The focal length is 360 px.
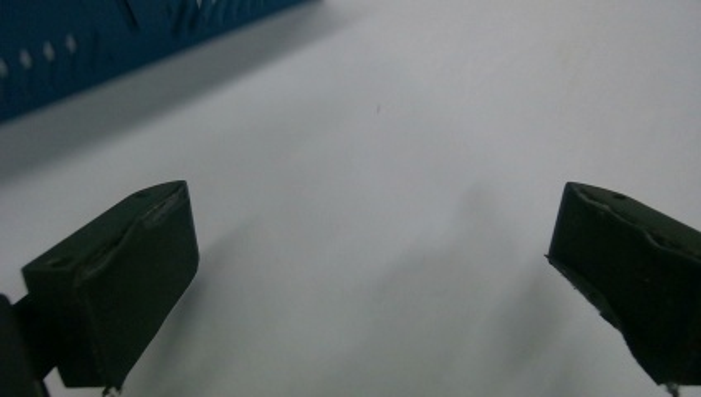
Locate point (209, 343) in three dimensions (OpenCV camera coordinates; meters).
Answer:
(-0.037, 0.038, 0.094)

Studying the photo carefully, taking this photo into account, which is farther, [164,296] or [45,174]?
[45,174]

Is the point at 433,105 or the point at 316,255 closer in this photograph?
the point at 316,255

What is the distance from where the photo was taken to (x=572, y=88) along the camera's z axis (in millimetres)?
156

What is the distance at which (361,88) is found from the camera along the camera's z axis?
0.142 metres

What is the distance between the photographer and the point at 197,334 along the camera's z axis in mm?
94

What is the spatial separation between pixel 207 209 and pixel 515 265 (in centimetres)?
9.8

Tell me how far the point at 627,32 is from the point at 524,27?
0.056 metres

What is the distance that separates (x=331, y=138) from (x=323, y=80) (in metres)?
0.029

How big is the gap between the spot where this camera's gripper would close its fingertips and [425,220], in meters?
0.017

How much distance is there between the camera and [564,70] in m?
0.161

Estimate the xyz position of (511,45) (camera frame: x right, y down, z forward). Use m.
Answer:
(0.075, -0.071, 0.165)

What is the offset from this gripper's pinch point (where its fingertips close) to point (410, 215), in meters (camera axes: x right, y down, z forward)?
(0.010, 0.004, 0.006)

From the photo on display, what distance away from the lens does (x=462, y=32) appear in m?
0.166

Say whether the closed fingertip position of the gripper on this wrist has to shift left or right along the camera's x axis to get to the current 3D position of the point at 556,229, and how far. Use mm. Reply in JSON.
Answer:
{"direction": "right", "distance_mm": 40}

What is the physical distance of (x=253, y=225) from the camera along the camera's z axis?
0.110m

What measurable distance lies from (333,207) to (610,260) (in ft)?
0.242

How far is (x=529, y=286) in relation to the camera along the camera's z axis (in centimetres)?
11.1

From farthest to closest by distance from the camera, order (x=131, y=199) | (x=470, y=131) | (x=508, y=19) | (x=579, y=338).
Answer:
(x=508, y=19)
(x=470, y=131)
(x=579, y=338)
(x=131, y=199)

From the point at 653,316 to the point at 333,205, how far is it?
3.23 inches

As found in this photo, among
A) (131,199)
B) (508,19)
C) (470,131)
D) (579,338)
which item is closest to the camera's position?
(131,199)

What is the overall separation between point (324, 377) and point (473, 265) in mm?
55

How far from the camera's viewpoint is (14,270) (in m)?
0.097

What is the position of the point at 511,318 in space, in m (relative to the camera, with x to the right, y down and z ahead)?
(0.048, 0.035, 0.106)

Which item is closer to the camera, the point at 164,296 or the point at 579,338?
the point at 164,296

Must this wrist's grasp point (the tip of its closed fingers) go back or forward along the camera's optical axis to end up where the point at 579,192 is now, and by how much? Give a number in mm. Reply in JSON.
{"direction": "back", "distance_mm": 32}

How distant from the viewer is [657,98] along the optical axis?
159mm
